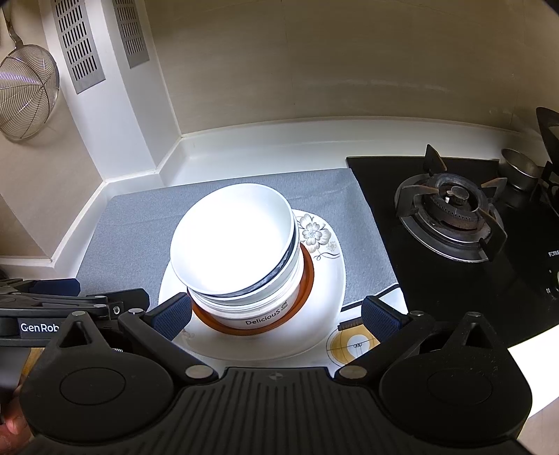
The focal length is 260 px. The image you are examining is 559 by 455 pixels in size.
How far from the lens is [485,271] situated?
28.2cm

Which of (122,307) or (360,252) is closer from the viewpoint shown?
(122,307)

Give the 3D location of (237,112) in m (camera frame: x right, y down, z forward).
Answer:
(-0.091, -0.278, 0.536)

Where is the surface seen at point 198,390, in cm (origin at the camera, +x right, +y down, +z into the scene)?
(-1.8, 3.4, 4.9)

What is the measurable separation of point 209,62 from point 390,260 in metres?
0.510

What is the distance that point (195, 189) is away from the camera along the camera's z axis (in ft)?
1.572

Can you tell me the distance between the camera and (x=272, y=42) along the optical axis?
416 millimetres

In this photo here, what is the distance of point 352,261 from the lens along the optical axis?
0.326 metres

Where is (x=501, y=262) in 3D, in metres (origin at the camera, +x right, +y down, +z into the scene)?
(0.336, 0.039, 0.283)

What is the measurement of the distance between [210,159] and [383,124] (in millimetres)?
410

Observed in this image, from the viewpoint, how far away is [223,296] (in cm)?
20.4

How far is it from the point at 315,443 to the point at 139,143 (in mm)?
526

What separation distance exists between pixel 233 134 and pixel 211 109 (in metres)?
0.079

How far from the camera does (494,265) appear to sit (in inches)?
11.14

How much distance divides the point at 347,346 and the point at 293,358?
0.058 meters

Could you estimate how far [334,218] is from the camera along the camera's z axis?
0.386 m

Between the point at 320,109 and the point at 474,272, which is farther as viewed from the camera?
the point at 320,109

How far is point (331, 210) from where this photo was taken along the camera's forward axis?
0.398 meters

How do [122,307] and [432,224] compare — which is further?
[432,224]

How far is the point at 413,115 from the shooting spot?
1.666 ft

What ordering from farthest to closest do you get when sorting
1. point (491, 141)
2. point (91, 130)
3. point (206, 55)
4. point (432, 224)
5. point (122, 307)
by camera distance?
point (491, 141)
point (206, 55)
point (91, 130)
point (432, 224)
point (122, 307)

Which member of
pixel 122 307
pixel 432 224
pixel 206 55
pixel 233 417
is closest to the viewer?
pixel 233 417

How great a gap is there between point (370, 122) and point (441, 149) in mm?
189
